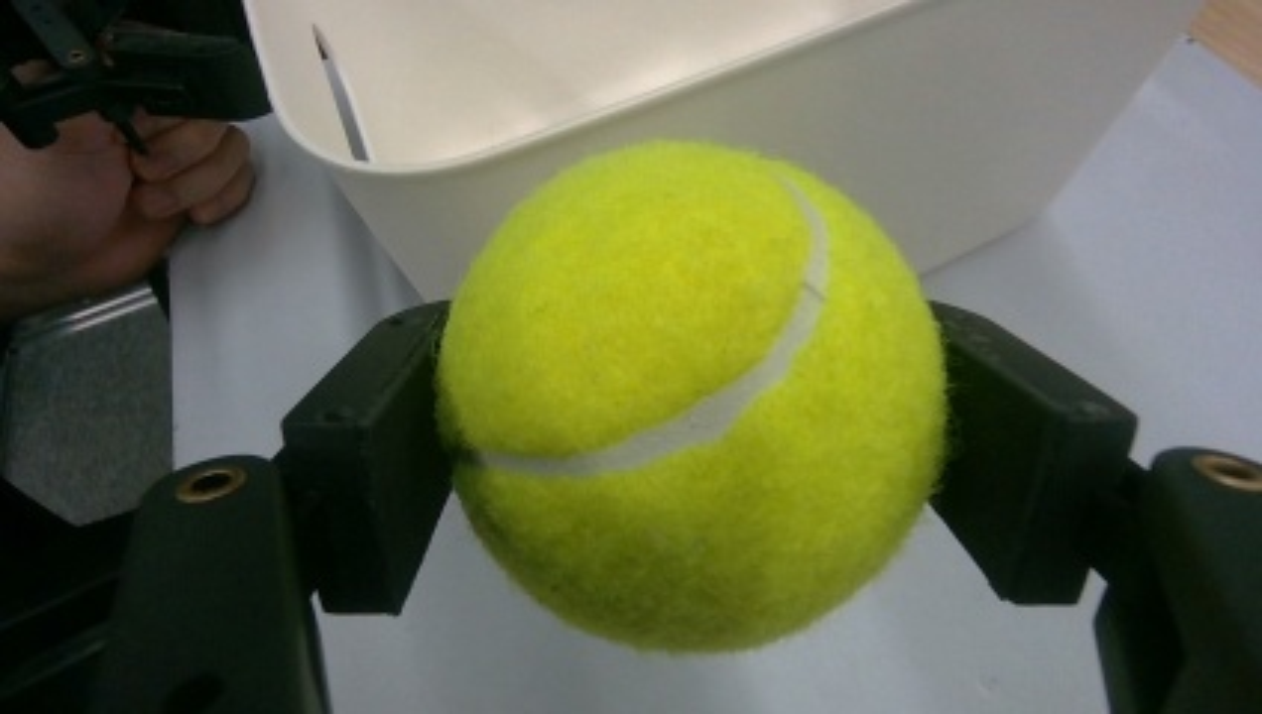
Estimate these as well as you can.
Prompt: Express, in the camera's frame, the shift needed to bring the white plastic bin located at (x=945, y=102) to the location of the yellow tennis ball located at (x=694, y=391): left/right, up/down, forward/back. (in cm)
Response: Left: 7.1 cm, down: 6.6 cm, back: 9.0 cm.

Prompt: Is the yellow tennis ball more than 10 cm wide?
Response: No.

